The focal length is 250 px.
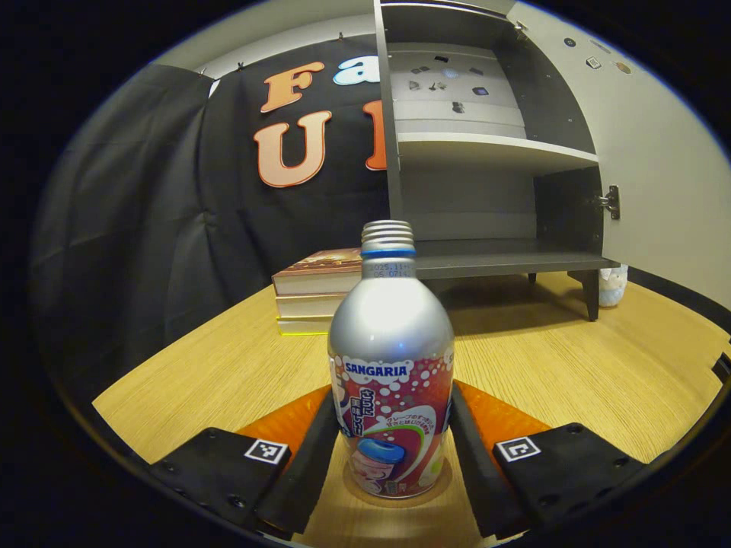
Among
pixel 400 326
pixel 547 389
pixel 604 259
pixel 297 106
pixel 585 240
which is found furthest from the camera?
pixel 297 106

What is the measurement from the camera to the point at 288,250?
86.4cm

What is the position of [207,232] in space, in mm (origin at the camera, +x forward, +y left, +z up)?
(806, 624, 183)

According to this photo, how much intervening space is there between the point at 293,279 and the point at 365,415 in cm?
35.6

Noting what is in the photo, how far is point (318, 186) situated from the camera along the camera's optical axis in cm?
76.9

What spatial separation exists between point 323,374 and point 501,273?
293 millimetres

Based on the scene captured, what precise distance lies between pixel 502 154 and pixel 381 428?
42.8cm

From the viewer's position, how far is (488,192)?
512mm

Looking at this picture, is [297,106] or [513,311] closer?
[513,311]

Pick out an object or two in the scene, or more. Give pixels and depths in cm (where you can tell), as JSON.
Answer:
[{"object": "wooden table", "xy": [574, 380], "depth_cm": 18.8}, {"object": "grey cabinet", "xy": [491, 189], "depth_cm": 51.0}, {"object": "round wooden coaster", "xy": [442, 481]}, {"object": "silver drink bottle", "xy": [393, 358], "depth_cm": 8.8}]

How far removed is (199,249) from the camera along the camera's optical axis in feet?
2.558

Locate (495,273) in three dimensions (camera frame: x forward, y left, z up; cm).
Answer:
(30.3, -17.6, 0.1)

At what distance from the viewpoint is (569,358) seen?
0.762 feet

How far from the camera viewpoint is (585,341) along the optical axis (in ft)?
0.832

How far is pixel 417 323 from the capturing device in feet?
0.311

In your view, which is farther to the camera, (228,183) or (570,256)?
(228,183)

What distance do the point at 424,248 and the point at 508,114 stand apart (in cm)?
52.9

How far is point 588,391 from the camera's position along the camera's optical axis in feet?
0.527
